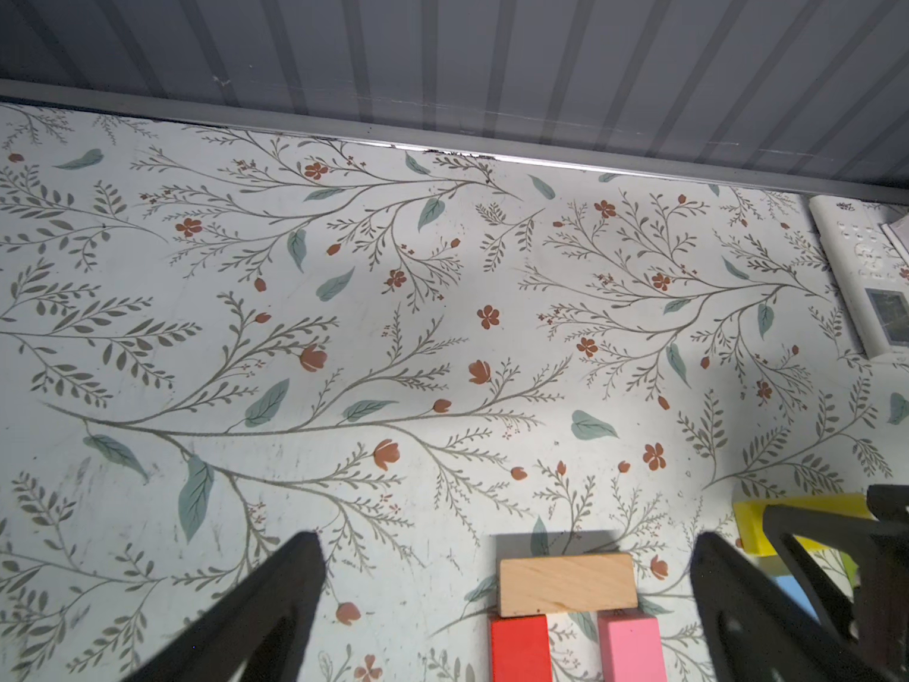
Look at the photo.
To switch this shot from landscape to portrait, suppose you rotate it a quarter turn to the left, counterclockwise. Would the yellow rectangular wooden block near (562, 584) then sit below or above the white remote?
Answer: below
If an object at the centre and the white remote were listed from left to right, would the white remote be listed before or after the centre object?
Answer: after
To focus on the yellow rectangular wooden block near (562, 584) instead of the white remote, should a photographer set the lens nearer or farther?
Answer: nearer
